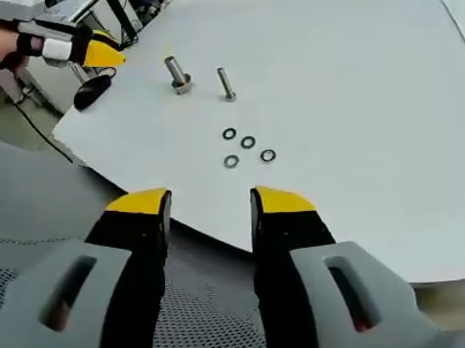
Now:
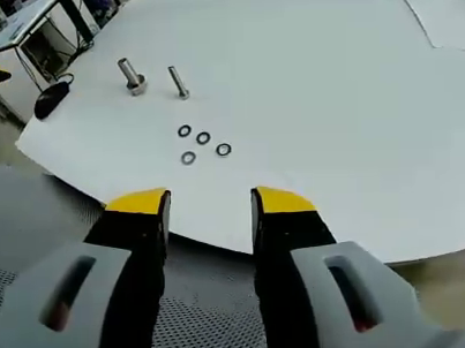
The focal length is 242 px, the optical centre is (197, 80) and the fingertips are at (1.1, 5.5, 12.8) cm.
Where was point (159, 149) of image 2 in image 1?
[201, 150]
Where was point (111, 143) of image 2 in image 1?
[152, 140]
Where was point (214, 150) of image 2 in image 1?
[258, 156]
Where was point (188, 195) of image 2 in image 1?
[226, 198]
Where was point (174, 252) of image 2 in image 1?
[204, 254]
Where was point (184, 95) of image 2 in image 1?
[231, 97]
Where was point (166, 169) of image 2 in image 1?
[207, 171]
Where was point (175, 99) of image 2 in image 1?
[222, 101]
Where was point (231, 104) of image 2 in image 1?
[277, 109]
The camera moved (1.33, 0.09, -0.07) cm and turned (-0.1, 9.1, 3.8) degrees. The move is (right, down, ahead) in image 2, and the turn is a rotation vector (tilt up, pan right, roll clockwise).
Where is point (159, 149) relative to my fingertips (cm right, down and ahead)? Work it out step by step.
Match in image 1: (201, 150)
Lens distortion: small
With the camera's turn undone = (201, 150) rotated by (0.1, -9.1, -3.8) degrees = (167, 151)
Disparity in x = 167 - 159 = 8 px, too small to triangulate
Estimated depth: about 31.8 cm
Right of the camera: about -5.1 cm
Down from the camera: about 9.4 cm
Offset = (right, down, depth) - fingertips = (-5.1, 9.4, 31.8) - (1.1, 5.5, 12.8) = (-6.2, 3.9, 19.0) cm
Between the fingers? no
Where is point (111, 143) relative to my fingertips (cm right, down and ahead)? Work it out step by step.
Match in image 1: (152, 140)
Lens distortion: small
With the camera's turn undone = (152, 140) rotated by (0.1, -9.1, -3.8) degrees = (115, 146)
Disparity in x = 115 - 111 = 4 px, too small to triangulate
Estimated depth: about 35.1 cm
Right of the camera: about -13.4 cm
Down from the camera: about 9.9 cm
Offset = (right, down, depth) - fingertips = (-13.4, 9.9, 35.1) - (1.1, 5.5, 12.8) = (-14.5, 4.4, 22.3) cm
Between the fingers? no
